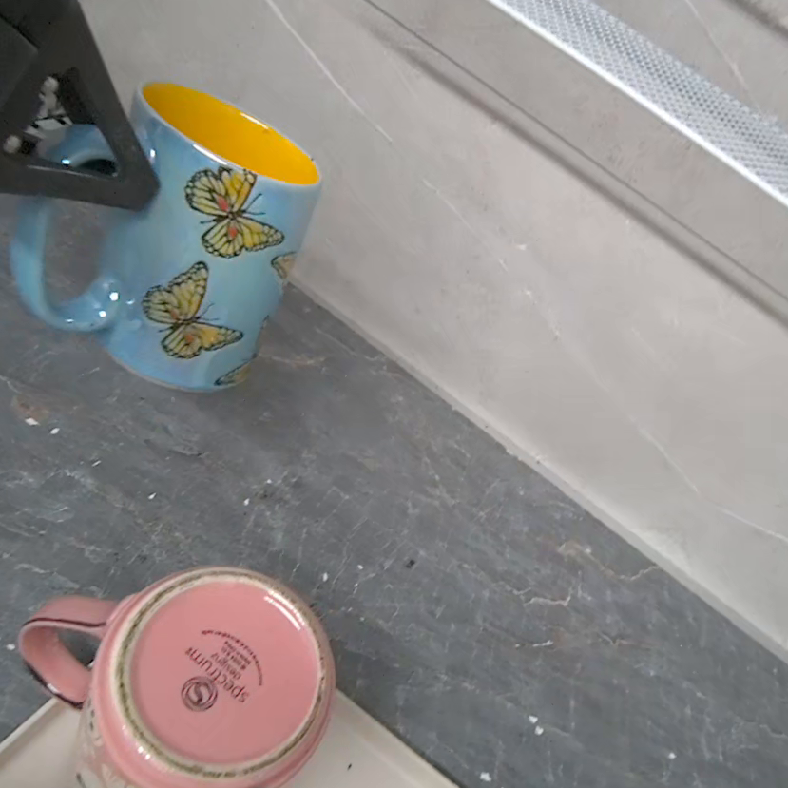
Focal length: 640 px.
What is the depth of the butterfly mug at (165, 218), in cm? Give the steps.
Physical size ≈ 12.6 cm
Edge pixels: (107, 349), (219, 100)
Size in the image = √((219 − 107)² + (349 − 100)²) = 273 px
Distance = focal length × physical size / size in the image = 640 × 12.6 / 273 = 29.5 cm
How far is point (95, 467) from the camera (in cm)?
40.0
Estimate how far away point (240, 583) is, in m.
0.254
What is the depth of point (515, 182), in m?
0.513
